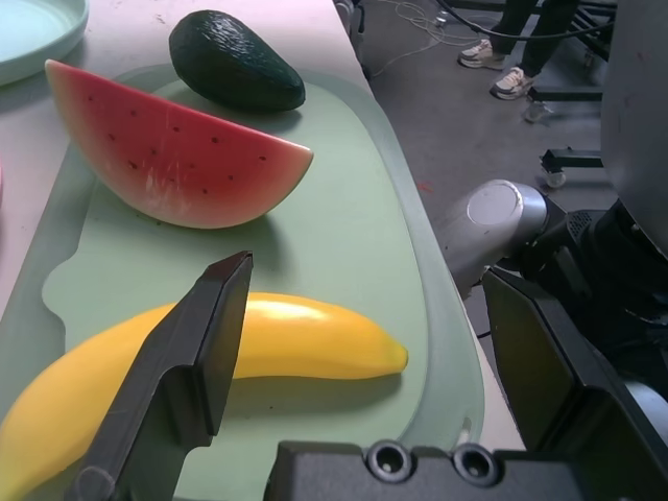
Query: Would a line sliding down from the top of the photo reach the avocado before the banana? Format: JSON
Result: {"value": "yes"}
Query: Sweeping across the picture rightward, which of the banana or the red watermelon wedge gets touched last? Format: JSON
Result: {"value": "the banana"}
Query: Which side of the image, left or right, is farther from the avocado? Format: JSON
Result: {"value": "right"}
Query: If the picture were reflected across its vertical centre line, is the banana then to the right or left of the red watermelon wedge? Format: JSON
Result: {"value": "left"}
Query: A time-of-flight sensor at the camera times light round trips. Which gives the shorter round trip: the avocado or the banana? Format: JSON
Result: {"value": "the banana"}
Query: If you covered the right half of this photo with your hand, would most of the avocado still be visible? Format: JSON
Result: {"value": "yes"}
